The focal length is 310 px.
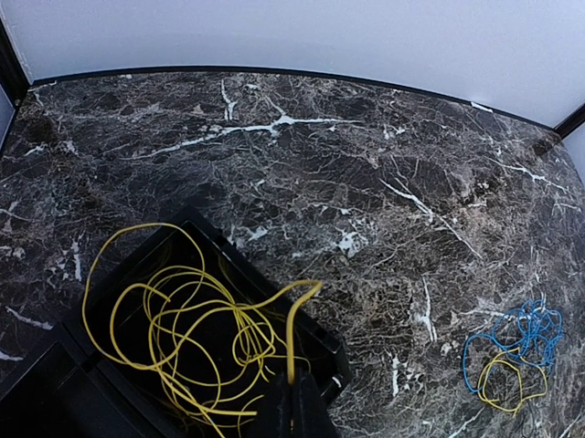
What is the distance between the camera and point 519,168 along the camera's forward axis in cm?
44.8

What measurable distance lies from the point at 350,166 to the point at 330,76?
0.180 m

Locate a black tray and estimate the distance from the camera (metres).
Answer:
(322, 342), 0.193 metres

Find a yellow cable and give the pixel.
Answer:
[290, 329]

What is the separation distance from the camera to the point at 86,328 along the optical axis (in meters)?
0.160

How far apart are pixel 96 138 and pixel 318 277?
11.14 inches

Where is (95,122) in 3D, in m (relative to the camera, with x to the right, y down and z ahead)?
(-0.220, -0.113, 0.306)

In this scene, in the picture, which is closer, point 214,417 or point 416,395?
point 214,417

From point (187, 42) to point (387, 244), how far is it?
0.353m

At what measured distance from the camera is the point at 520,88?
482 millimetres

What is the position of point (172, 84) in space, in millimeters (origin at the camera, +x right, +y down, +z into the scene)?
(-141, -170, 350)

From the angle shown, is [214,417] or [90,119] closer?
[214,417]

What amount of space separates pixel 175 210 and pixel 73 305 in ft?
0.436

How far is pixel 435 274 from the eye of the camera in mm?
321

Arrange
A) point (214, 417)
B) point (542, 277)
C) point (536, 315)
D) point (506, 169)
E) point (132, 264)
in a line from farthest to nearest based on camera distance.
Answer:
point (506, 169) > point (542, 277) > point (536, 315) > point (214, 417) > point (132, 264)

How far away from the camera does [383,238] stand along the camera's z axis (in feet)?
1.062

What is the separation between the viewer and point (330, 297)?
11.25 inches

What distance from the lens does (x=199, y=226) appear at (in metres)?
0.204

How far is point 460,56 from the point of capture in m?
0.414
